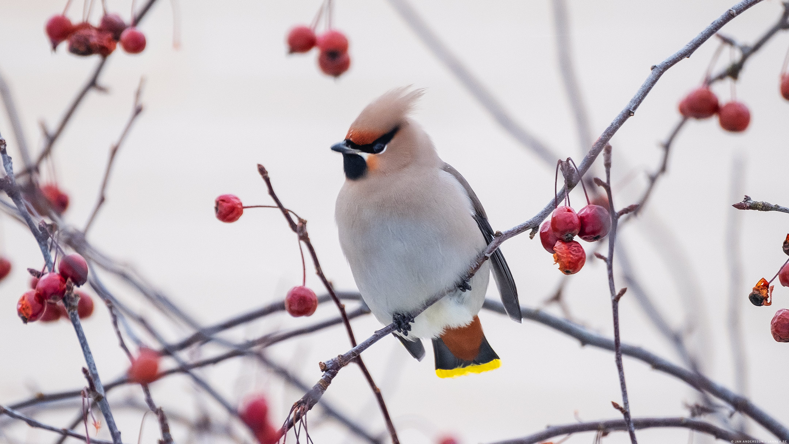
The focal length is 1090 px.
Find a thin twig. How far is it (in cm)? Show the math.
Pixel: (112, 155)
Endpoints: (85, 232), (144, 80)
Size in the image = sqrt((144 - 85)^2 + (232 - 80)^2) = 163 px
True size ≈ 8.6 cm
Depth = focal length * true size / size in the image = 1090 * 8.6 / 163 = 57.5 cm
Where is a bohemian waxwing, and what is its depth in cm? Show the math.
Pixel: (416, 237)
Endpoints: (367, 106), (469, 372)
Size in the image = sqrt((469 - 367)^2 + (372 - 106)^2) = 285 px
True size ≈ 17.8 cm
Depth = focal length * true size / size in the image = 1090 * 17.8 / 285 = 68.1 cm
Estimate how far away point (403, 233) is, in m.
0.674
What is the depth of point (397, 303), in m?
0.692
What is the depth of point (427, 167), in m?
0.705
